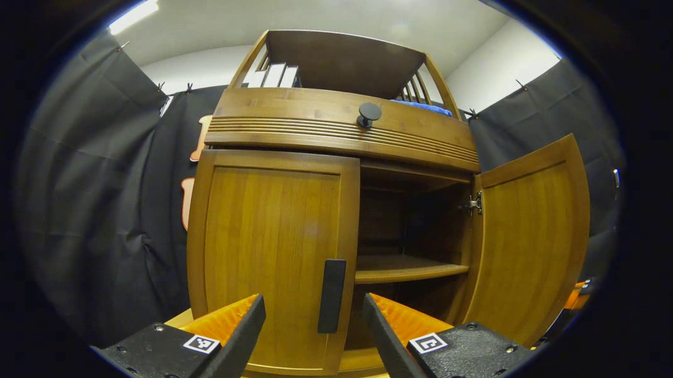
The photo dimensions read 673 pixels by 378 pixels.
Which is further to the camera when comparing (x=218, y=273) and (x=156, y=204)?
(x=156, y=204)

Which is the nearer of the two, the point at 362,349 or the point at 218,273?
the point at 218,273

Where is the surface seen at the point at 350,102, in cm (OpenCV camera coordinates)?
(3.1, -18.5, 34.7)

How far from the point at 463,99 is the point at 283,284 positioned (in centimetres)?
188.3

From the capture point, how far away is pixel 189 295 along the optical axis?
227 mm

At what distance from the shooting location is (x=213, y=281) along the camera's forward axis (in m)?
0.24

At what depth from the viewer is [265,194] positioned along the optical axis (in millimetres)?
290

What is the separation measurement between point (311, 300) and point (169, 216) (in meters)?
0.89

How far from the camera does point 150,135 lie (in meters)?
0.68

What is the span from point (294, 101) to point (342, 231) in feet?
0.88

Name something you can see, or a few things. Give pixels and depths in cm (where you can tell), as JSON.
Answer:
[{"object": "inner shelf", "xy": [408, 267]}, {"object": "wooden shoe cabinet", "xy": [343, 119], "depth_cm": 33.2}, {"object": "round dark knob", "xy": [369, 114], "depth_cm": 30.3}]

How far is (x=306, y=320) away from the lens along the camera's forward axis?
257 mm

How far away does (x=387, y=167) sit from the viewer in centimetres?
34.3

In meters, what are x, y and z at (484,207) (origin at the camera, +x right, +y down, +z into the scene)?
(0.296, 0.037, 0.321)

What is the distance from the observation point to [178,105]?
2.604 ft

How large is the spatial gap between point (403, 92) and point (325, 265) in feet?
2.64

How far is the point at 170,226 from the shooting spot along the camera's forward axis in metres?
0.71
